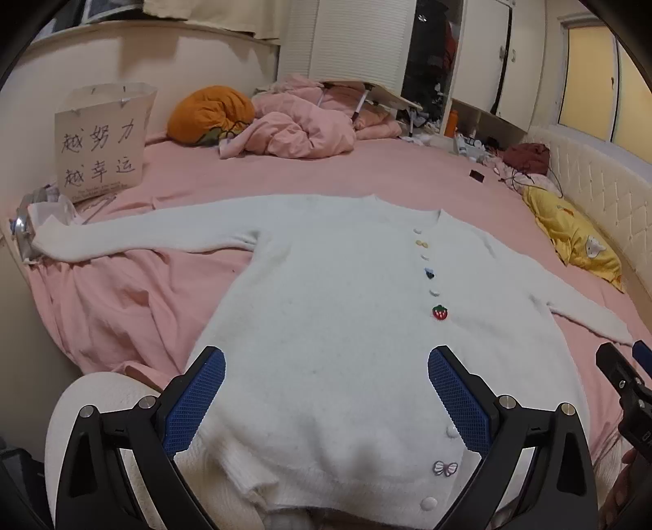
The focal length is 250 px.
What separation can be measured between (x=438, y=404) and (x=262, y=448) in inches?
6.25

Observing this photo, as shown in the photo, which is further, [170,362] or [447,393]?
[170,362]

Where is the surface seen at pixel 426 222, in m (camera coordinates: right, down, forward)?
(0.204, -0.111, 0.475)

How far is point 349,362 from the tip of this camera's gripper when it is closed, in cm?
10.9

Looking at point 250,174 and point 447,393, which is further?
point 250,174

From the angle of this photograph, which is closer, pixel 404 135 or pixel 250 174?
pixel 250 174

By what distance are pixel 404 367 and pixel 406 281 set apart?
0.430ft

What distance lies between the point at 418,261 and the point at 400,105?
1.397 meters

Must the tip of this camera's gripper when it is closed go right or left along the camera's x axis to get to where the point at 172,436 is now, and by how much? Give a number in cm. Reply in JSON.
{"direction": "left", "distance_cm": 4.8}

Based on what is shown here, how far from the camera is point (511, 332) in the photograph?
10.63 inches

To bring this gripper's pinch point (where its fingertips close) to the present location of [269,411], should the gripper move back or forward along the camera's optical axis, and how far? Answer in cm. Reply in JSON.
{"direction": "forward", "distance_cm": 5.3}

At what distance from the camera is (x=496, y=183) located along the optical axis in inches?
38.77

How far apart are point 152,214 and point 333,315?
1.223 ft

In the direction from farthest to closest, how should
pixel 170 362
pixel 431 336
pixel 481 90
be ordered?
pixel 481 90 > pixel 431 336 > pixel 170 362

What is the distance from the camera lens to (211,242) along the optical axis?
326 millimetres

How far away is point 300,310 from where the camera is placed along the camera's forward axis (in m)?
0.266

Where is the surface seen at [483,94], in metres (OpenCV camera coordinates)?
(1.070, -1.243, 1.107)

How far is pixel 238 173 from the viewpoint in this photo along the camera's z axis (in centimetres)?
57.4

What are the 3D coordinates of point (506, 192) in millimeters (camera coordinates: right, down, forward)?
(843, -398, 900)

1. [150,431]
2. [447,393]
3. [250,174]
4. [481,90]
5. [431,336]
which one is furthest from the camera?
[481,90]

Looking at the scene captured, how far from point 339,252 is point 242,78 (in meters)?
1.539

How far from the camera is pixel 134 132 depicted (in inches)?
16.02

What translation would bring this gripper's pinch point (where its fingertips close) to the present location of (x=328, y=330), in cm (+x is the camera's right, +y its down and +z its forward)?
(0.3, 1.9, 12.2)

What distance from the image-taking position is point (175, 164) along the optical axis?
602 millimetres

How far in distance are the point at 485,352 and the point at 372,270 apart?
0.589ft

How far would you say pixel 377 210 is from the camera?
0.467 meters

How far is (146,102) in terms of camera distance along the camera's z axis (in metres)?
0.383
